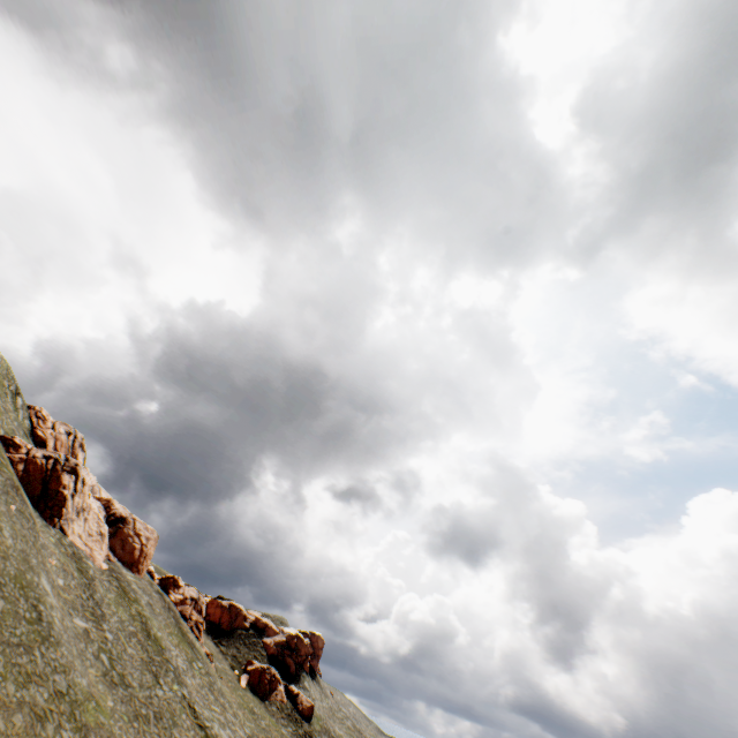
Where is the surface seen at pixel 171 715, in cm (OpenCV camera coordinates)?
(-1722, 3017, 3212)

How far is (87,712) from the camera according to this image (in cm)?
2425

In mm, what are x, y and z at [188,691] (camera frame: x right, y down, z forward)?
(-18049, 32235, 36906)

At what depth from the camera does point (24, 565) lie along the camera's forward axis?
28.0 metres

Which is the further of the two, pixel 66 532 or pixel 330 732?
pixel 330 732

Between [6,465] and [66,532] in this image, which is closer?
[6,465]

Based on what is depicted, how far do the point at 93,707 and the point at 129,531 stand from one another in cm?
3037

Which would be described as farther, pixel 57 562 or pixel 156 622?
pixel 156 622

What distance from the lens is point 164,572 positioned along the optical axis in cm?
7569

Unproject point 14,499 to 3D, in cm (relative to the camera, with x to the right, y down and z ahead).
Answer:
(-3216, 1187, 3347)

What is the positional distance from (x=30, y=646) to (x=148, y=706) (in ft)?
43.5

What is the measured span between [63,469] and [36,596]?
2063cm

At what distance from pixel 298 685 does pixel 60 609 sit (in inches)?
2079

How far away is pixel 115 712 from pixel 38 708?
8.35 metres

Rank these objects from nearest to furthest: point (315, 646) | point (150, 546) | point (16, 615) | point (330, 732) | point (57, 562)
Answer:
point (16, 615) < point (57, 562) < point (150, 546) < point (330, 732) < point (315, 646)

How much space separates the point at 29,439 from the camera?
52.8m

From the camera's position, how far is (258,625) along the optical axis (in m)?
70.1

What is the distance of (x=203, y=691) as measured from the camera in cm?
4019

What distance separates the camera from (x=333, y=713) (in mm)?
70375

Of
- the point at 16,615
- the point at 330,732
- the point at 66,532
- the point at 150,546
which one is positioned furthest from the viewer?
the point at 330,732

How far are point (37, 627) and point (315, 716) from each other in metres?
55.3

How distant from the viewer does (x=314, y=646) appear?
79625mm

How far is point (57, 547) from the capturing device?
36531 mm
